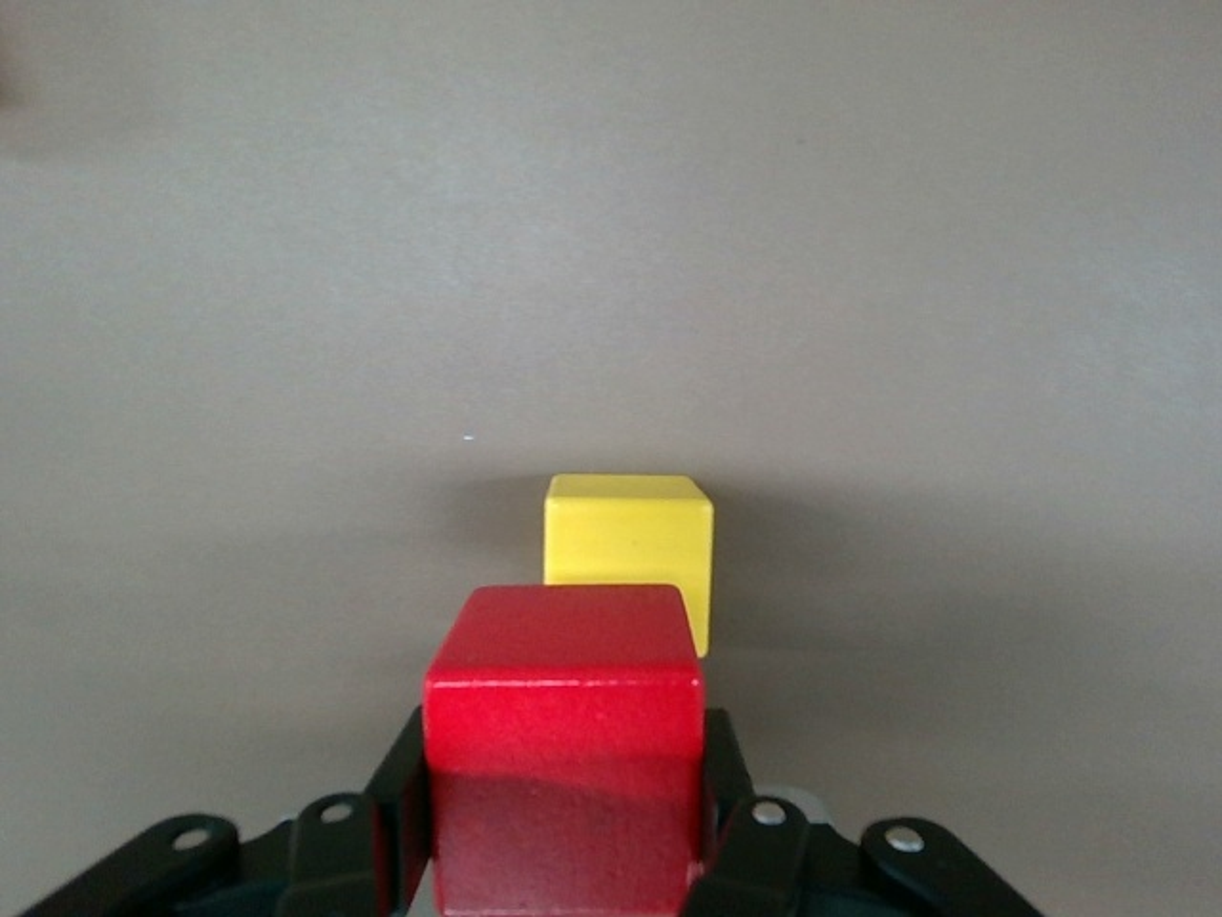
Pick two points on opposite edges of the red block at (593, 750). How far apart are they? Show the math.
Physical span ~ 4.8 cm
Edges: (426, 750), (701, 750)
Span in the image = 701 - 426 = 275 px
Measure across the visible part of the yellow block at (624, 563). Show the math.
Physical span ~ 4.9 cm
Edges: (545, 560), (711, 567)
Span in the image = sqrt((711 - 545)**2 + (567 - 560)**2) = 166 px
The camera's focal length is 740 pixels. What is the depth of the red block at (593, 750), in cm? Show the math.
Depth = focal length * physical span / span in the image = 740 * 4.8 / 275 = 12.9 cm
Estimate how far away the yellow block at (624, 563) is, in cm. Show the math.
Depth = focal length * physical span / span in the image = 740 * 4.9 / 166 = 21.8 cm
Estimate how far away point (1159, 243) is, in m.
0.26
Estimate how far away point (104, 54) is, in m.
0.24
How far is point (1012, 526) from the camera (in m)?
0.27
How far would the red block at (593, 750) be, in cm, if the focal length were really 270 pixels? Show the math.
Depth = focal length * physical span / span in the image = 270 * 4.8 / 275 = 4.7 cm
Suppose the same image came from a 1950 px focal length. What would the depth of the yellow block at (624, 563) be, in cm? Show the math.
Depth = focal length * physical span / span in the image = 1950 * 4.9 / 166 = 57.6 cm
